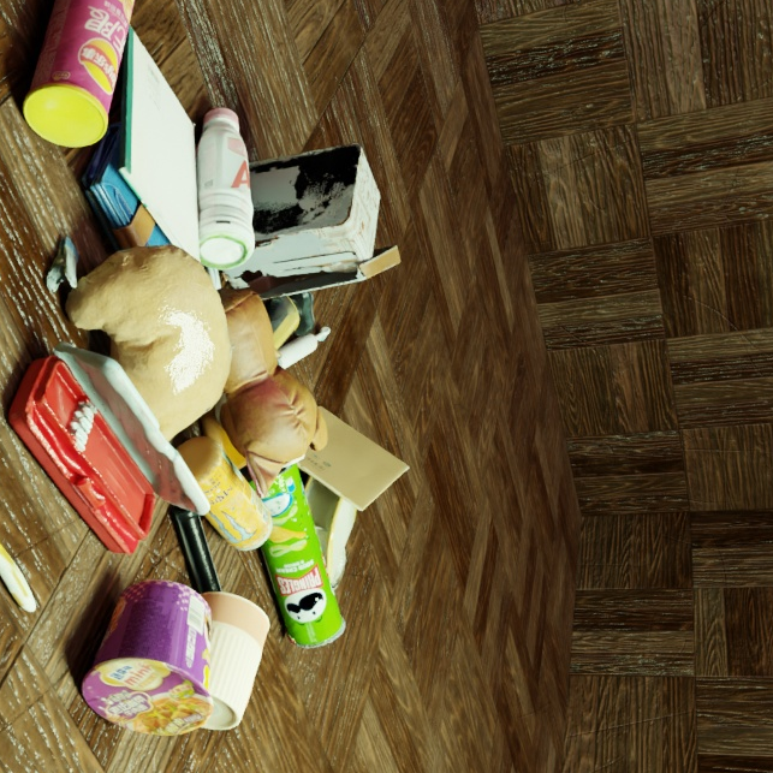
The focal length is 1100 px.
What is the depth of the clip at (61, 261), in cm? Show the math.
Endpoints: (68, 236), (68, 285)
Actual size: about 4.3 cm
Size in the image = 285 - 236 = 49 px
Distance = focal length * actual size / size in the image = 1100 * 4.3 / 49 = 96.5 cm
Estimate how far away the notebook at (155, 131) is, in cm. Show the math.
Endpoints: (131, 31), (196, 256)
Actual size: about 23.2 cm
Size in the image = sqrt((196 - 131)^2 + (256 - 31)^2) = 234 px
Distance = focal length * actual size / size in the image = 1100 * 23.2 / 234 = 109.1 cm
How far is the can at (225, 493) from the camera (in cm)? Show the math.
Endpoints: (186, 440), (261, 546)
Actual size: about 13.4 cm
Size in the image = sqrt((261 - 186)^2 + (546 - 440)^2) = 130 px
Distance = focal length * actual size / size in the image = 1100 * 13.4 / 130 = 113.4 cm
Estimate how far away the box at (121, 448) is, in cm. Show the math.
Endpoints: (31, 363), (150, 529)
Actual size: about 17.3 cm
Size in the image = sqrt((150 - 31)^2 + (529 - 363)^2) = 204 px
Distance = focal length * actual size / size in the image = 1100 * 17.3 / 204 = 93.3 cm
